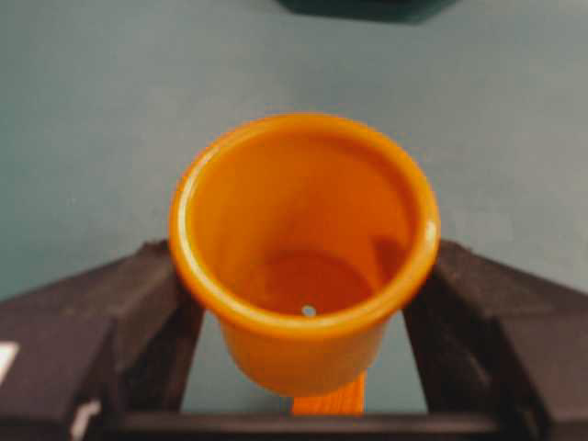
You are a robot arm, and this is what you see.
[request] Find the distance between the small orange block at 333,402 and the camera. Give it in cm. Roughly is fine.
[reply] 20 cm.
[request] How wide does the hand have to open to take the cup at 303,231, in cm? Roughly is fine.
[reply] 5 cm.
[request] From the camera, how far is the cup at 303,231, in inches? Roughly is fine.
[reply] 6 in.
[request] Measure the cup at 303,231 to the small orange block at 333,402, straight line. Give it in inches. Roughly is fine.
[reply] 3 in.
